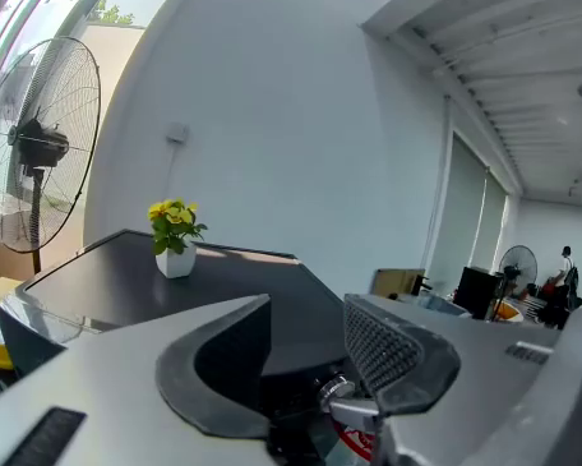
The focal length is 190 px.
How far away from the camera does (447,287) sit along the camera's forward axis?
218.0 centimetres

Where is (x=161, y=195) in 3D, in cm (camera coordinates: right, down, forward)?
(-58.4, -15.0, 77.4)

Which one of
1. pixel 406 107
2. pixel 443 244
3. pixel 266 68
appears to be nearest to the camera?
pixel 266 68

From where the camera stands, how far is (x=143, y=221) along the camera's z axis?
2.532 ft

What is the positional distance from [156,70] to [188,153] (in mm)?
448

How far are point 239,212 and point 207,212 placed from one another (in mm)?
148

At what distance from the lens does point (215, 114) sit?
75.7 cm

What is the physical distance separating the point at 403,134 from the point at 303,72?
849 millimetres

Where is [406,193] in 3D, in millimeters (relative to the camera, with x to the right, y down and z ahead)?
(859, -278, 1257)

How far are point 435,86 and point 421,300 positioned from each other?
1966 mm

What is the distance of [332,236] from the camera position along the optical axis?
3.647ft

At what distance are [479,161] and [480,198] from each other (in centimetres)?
58.3

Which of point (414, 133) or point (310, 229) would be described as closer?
point (310, 229)

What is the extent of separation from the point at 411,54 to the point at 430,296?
2077 millimetres

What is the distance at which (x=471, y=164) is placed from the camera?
1.866 meters

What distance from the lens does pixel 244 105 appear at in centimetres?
78.5

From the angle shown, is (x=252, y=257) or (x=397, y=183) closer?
(x=252, y=257)

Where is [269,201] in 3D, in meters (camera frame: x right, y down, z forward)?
(-0.106, -0.157, 0.942)

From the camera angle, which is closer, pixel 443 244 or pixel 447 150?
pixel 447 150

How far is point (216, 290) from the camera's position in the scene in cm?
37.3

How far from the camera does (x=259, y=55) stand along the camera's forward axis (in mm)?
729

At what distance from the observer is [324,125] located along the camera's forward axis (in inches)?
36.74

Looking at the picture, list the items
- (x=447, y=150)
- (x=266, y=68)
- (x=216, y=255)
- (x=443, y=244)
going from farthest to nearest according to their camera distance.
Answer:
(x=443, y=244) → (x=447, y=150) → (x=266, y=68) → (x=216, y=255)
